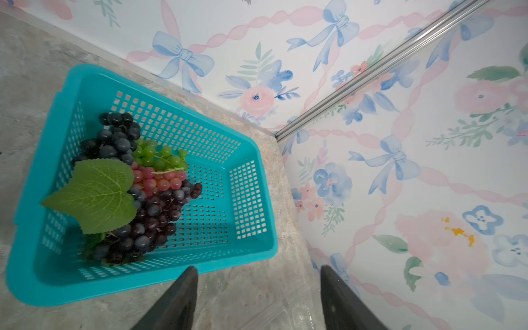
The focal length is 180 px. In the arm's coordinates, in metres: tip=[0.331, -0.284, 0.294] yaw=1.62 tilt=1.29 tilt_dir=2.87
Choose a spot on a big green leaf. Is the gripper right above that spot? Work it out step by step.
Big green leaf: pixel (94, 194)
Spot straight below the gripper: (106, 306)
Gap right in the picture ≈ -0.074 m
Gap up in the picture ≈ 0.080 m
Picture right, in the arm's axes = (cos(yaw), sin(yaw)) = (cos(1.62), sin(1.62)) = (-0.049, 0.999)
Picture up, in the arm's axes = (-sin(yaw), cos(yaw)) = (-0.999, -0.049)
Move = gap right * picture right + gap up * picture up = -0.074 * (-0.049, 0.999) + 0.080 * (-0.999, -0.049) = (-0.076, -0.078) m
Target = tip + move = (0.331, -0.284) + (-0.076, -0.078) = (0.255, -0.362) m
Length of the move = sqrt((-0.076)^2 + (-0.078)^2) = 0.109 m
Lined up (within 0.02 m)? 0.109 >= 0.02, so no
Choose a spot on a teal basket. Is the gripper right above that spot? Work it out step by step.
Teal basket: pixel (242, 186)
Spot straight below the gripper: (106, 306)
Gap right in the picture ≈ 0.174 m
Gap up in the picture ≈ 0.235 m
Picture right, in the arm's axes = (cos(yaw), sin(yaw)) = (cos(1.62), sin(1.62)) = (-0.049, 0.999)
Picture up, in the arm's axes = (-sin(yaw), cos(yaw)) = (-0.999, -0.049)
Move = gap right * picture right + gap up * picture up = 0.174 * (-0.049, 0.999) + 0.235 * (-0.999, -0.049) = (-0.243, 0.162) m
Target = tip + move = (0.331, -0.284) + (-0.243, 0.162) = (0.088, -0.122) m
Length of the move = sqrt((-0.243)^2 + 0.162^2) = 0.292 m
Lined up (within 0.02 m)? 0.292 >= 0.02, so no
